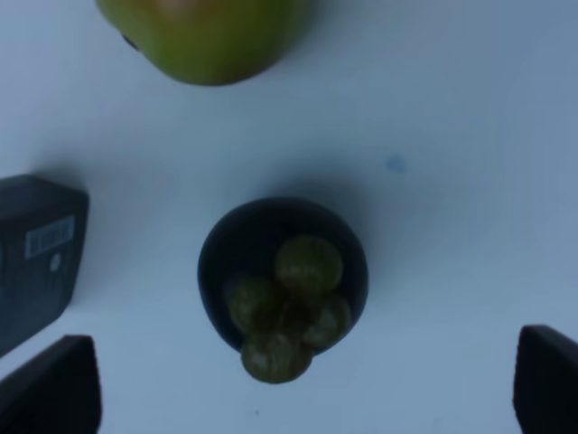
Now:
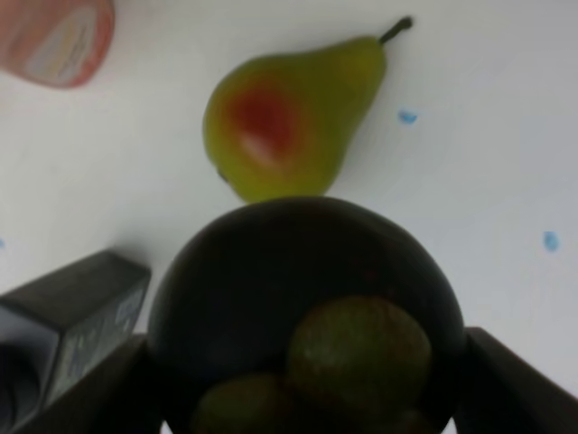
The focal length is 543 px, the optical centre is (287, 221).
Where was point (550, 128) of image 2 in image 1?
out of view
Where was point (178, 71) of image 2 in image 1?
out of view
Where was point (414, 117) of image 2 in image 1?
out of view
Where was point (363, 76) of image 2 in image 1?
out of view
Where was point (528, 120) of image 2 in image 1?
out of view
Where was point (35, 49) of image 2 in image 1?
out of view
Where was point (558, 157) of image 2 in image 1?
out of view
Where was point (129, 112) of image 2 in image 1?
out of view
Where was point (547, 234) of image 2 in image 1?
out of view
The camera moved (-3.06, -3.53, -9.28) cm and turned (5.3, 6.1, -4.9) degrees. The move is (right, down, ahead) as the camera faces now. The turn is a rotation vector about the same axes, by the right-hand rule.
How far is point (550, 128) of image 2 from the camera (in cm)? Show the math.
Same point in image 1: out of view, so can't triangulate
Depth by eye ~ 29.4 cm
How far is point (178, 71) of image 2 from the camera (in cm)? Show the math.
Same point in image 1: out of view, so can't triangulate
Depth by eye ~ 30.9 cm
